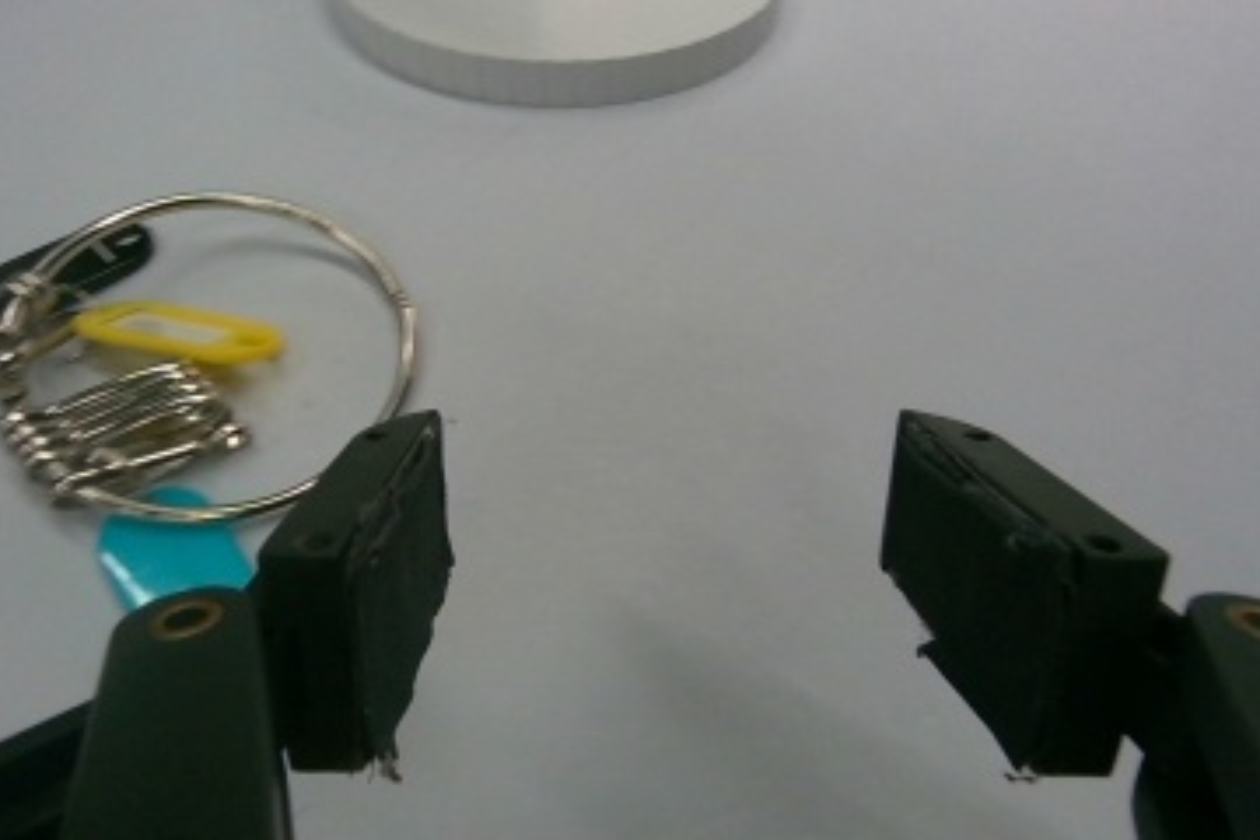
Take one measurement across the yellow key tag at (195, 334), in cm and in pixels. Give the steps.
Physical span ≈ 4.7 cm
Edges: (83, 314), (279, 349)
Apparent span = √((279 − 83)² + (349 − 314)²) = 199 px
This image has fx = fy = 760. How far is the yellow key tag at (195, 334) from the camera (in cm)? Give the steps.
Depth = focal length × physical span / apparent span = 760 × 4.7 / 199 = 17.9 cm
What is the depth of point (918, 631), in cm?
14.7
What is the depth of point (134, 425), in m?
0.158
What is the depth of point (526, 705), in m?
0.137
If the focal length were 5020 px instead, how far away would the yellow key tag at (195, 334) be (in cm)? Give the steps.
Depth = focal length × physical span / apparent span = 5020 × 4.7 / 199 = 118.6 cm
